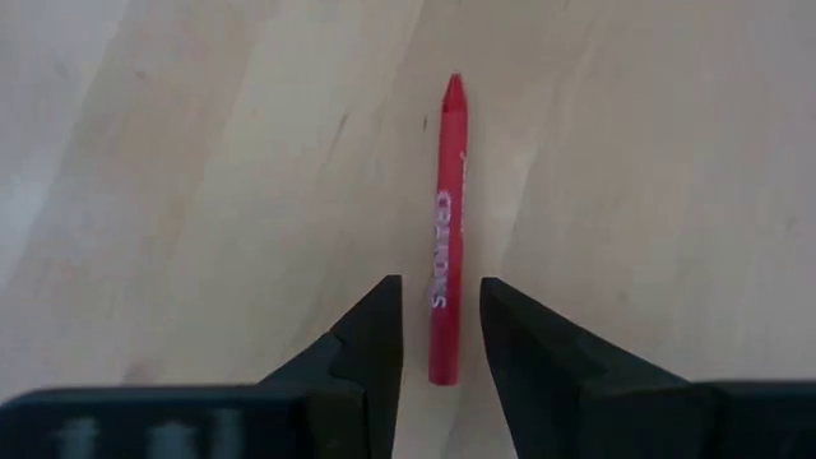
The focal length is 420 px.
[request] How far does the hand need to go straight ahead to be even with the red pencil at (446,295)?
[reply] About 6 mm
